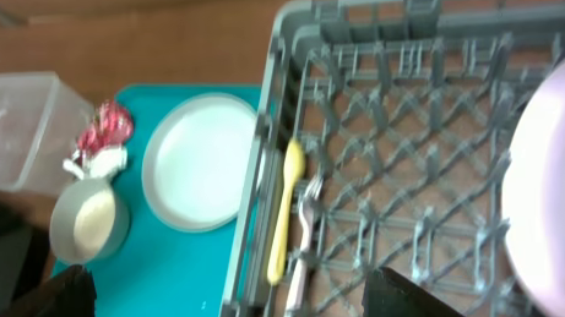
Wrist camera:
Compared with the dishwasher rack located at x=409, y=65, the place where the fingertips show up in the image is lower.
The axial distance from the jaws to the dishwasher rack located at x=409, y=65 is 37.5 cm.
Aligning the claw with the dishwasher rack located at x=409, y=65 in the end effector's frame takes 20.4 cm right and 3.7 cm down.
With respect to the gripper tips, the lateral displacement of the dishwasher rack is 20.4 cm right.
